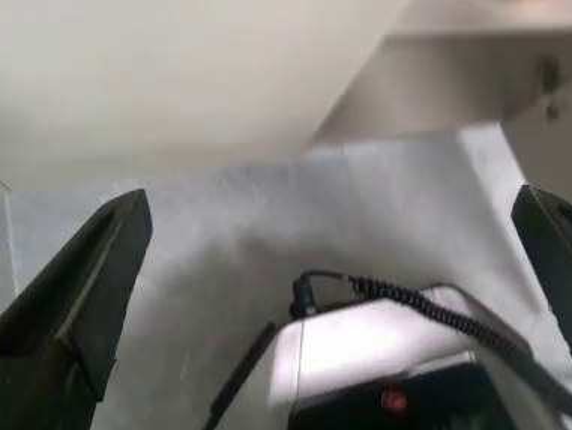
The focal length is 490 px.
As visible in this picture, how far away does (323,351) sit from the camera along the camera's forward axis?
559 millimetres

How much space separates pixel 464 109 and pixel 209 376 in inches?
23.71

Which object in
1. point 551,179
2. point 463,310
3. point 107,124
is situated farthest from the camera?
point 551,179

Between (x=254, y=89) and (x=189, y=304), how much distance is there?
1.296ft

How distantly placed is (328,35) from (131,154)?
286mm

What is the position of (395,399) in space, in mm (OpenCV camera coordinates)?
(128, 213, 559)

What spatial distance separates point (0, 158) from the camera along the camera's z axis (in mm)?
512

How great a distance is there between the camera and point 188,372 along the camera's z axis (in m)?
0.742

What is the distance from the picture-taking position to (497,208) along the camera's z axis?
3.065ft

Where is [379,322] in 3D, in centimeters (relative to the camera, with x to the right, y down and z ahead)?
(11.1, 12.7, 57.6)

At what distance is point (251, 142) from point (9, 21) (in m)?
0.352

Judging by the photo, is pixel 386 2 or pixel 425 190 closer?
pixel 386 2

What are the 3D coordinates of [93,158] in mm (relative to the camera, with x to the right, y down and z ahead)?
(-219, -64, 569)

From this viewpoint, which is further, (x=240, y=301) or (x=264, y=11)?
(x=240, y=301)

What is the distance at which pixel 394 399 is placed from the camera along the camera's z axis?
559mm

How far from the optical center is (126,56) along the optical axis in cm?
37.7

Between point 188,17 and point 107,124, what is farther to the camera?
point 107,124

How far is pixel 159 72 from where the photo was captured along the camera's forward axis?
0.414m

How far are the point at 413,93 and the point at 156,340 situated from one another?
0.562 m

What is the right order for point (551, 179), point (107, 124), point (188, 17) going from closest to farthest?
1. point (188, 17)
2. point (107, 124)
3. point (551, 179)

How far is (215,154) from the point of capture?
2.138 feet

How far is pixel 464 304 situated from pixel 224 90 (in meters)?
0.395

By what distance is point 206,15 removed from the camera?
349 mm
